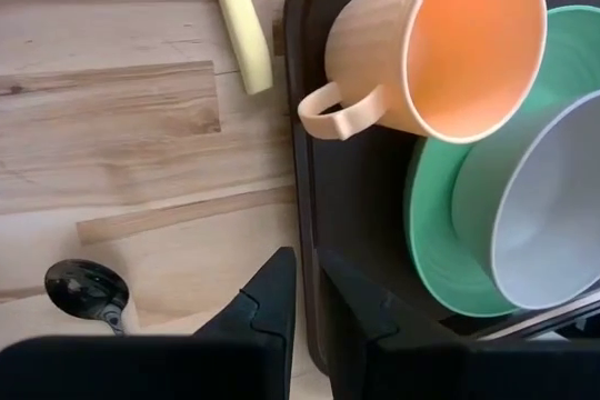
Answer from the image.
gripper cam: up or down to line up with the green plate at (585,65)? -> up
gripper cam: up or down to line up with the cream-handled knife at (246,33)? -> up
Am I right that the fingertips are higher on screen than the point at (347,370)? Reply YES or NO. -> YES.
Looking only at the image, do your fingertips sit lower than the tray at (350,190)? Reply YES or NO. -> YES.
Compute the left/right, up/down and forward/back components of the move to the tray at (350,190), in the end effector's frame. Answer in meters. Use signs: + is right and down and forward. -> (+0.048, +0.030, +0.168)
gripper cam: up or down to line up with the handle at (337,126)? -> up
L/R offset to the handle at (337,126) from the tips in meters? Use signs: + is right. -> +0.019
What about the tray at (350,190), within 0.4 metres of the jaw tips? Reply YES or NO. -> YES.
